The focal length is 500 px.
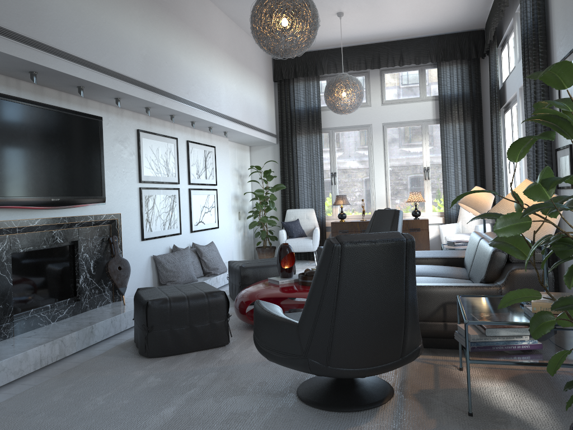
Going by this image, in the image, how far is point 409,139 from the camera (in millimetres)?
7559

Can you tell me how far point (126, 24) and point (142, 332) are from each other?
2466 millimetres

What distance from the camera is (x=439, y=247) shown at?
292 inches

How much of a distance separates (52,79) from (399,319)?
9.42ft

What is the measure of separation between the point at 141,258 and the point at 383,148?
4.27 m

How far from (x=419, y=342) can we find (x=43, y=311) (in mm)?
2701

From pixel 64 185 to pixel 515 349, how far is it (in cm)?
312

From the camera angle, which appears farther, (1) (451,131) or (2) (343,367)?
(1) (451,131)

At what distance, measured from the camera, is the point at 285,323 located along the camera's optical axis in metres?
2.23

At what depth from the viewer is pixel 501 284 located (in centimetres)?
279

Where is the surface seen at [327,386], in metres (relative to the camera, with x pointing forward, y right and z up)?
(2.40, 0.20, -0.93)

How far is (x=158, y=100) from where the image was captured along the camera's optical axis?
4.49m

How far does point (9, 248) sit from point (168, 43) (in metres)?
2.43

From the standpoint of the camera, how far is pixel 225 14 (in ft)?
20.2

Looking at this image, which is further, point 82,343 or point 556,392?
point 82,343

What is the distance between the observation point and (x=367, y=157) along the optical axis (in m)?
7.73

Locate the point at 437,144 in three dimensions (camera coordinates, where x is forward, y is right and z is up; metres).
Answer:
(7.45, 2.27, 0.76)

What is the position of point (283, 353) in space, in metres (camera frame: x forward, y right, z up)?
(2.21, -0.01, -0.70)

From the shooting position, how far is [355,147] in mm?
7786

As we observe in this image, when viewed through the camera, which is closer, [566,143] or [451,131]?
[566,143]

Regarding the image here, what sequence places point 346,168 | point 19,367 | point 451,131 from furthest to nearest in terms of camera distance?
1. point 346,168
2. point 451,131
3. point 19,367

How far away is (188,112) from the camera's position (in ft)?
16.6

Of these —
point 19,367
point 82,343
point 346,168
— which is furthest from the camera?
point 346,168
